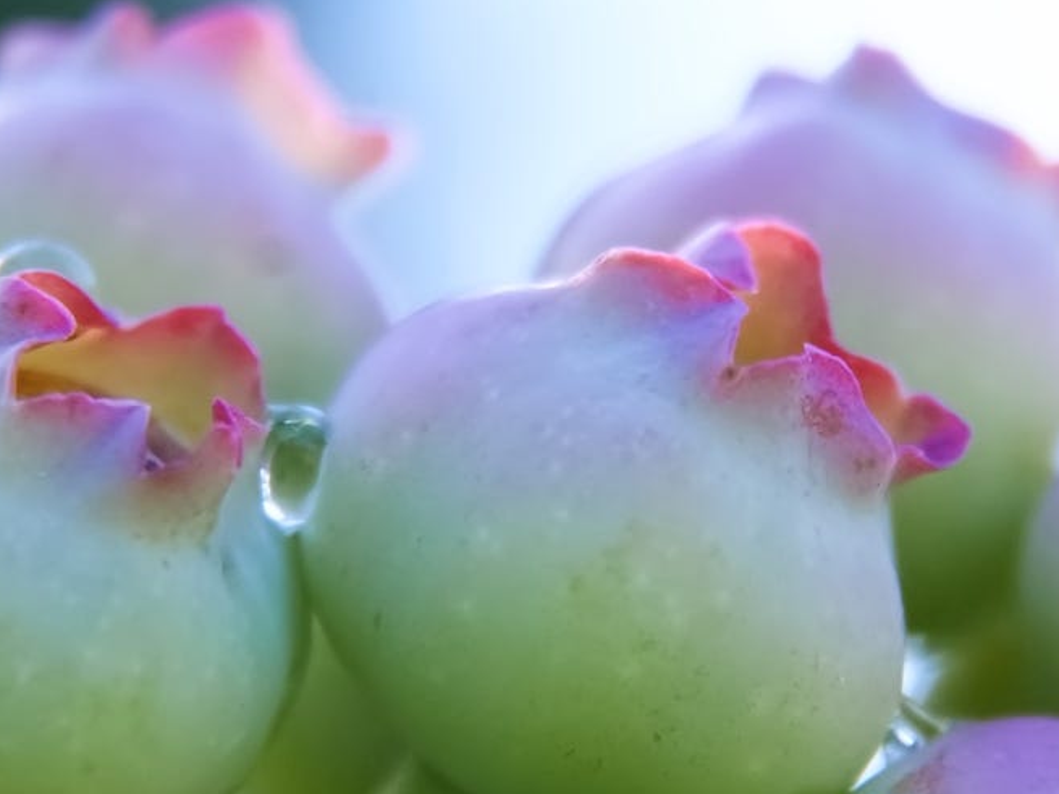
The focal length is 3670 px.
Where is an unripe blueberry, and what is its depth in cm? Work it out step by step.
Location: (628, 544)
Edge pixels: (325, 464), (901, 620)
Apparent size = sqrt((901 - 325)^2 + (620 - 464)^2) = 597 px
Real size ≈ 1.1 cm
Distance = focal length * real size / apparent size = 3670 * 1.1 / 597 = 6.8 cm
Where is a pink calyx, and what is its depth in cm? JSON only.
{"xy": [215, 65], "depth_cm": 8.4}
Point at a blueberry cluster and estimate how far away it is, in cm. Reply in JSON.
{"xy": [552, 710], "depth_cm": 6.5}
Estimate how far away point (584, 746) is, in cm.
6.5
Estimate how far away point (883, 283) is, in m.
0.076
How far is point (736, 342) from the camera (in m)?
0.066
